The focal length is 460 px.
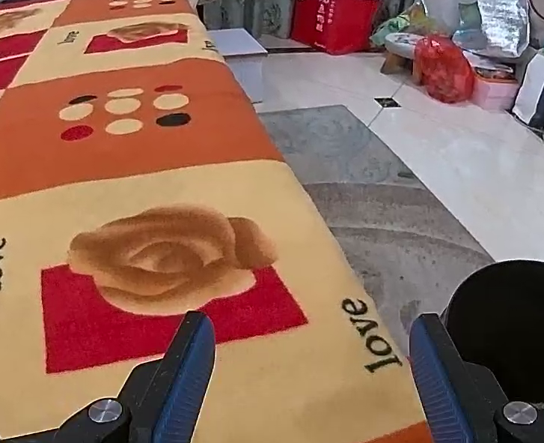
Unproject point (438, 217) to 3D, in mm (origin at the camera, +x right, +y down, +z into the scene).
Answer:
(441, -9, 1169)

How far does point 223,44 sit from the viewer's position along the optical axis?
153.1 cm

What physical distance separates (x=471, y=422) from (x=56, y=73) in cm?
63.3

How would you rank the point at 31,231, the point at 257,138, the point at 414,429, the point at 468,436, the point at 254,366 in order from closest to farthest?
the point at 468,436, the point at 414,429, the point at 254,366, the point at 31,231, the point at 257,138

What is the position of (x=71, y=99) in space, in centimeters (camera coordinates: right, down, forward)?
(-23.9, -14.2, 49.6)

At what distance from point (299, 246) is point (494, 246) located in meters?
0.94

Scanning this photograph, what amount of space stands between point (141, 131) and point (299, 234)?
0.676ft

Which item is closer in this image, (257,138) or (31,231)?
(31,231)

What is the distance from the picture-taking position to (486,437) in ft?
0.23

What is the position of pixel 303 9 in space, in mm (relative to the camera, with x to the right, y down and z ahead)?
(139, -1032, 2085)

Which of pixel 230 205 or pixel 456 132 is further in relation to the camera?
pixel 456 132

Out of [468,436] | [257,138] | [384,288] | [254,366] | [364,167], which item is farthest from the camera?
[364,167]

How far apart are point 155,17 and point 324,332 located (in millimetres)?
700

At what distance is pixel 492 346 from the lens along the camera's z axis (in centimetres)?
39.3

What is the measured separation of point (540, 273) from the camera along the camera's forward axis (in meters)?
0.35

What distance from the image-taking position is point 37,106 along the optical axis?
47.9 centimetres

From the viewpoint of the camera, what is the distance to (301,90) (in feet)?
5.65

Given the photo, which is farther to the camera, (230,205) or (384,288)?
(384,288)

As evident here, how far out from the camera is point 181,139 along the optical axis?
17.13 inches

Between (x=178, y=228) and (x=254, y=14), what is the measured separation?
6.670ft

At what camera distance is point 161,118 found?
46.6 centimetres

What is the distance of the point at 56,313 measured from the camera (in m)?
0.27

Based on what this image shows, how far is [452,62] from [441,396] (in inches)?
75.44
